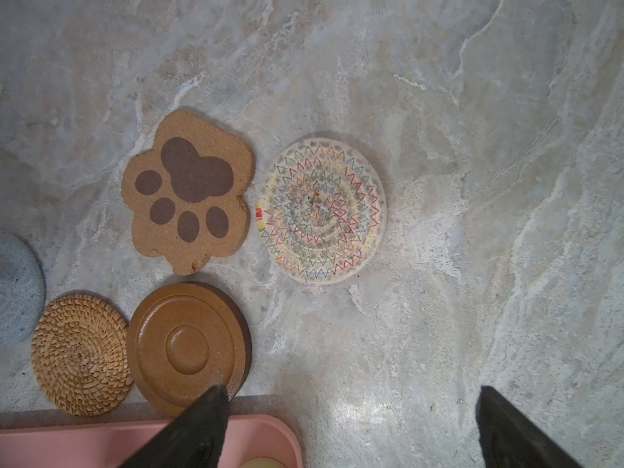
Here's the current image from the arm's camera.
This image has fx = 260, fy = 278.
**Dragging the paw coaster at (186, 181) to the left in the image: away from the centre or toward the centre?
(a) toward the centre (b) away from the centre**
(b)

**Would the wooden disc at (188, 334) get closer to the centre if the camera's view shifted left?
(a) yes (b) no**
(a)

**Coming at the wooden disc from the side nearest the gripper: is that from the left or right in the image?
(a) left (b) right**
(b)

